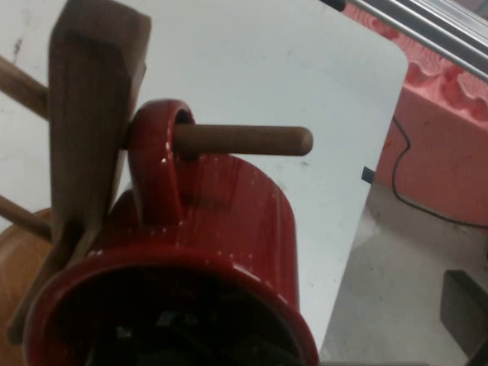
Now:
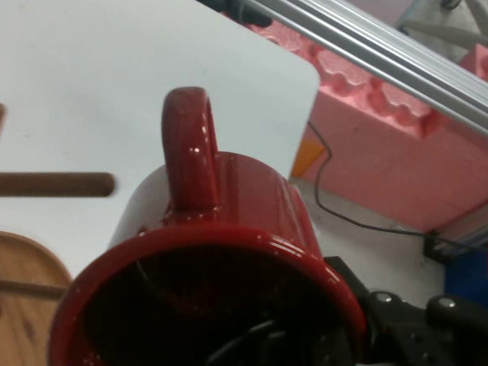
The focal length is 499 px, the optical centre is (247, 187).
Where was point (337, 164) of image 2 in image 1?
[401, 159]
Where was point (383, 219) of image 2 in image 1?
[446, 219]
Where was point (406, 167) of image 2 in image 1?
[478, 165]
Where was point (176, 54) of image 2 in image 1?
[262, 34]
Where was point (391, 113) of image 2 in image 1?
[466, 106]
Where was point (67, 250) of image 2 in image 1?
hidden
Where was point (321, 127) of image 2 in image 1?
hidden
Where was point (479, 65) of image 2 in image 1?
out of view
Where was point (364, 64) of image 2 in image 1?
[445, 52]
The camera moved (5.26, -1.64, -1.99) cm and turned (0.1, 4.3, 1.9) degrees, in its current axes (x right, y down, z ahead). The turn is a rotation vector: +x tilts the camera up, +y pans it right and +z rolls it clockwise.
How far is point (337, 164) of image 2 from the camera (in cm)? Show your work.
Same point in image 1: (401, 159)
Lens distortion: small
With the camera's turn undone = (401, 159) rotated by (-0.1, -4.3, -1.9) degrees = (360, 156)
Shift in x = 360 - 337 = 23 px
Pixels from centre = 360 - 247 = 113 px
Depth = (focal length * move right - pixels from centre * move ahead) / shift = (499 * 5.26 - 113 * (-1.99)) / 23 = (2624.74 - (-224.87)) / 23 = 2849.61 / 23 = 123.9 cm
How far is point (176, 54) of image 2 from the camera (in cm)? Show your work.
Same point in image 1: (262, 34)
Lens distortion: small
With the camera's turn undone = (262, 34) rotated by (-0.1, -4.3, -1.9) degrees = (219, 35)
Shift in x = 219 - 176 = 43 px
Pixels from centre = 219 - 247 = -28 px
Depth = (focal length * move right - pixels from centre * move ahead) / shift = (499 * 5.26 - (-28) * (-1.99)) / 43 = (2624.74 - 55.72) / 43 = 2569.02 / 43 = 59.7 cm
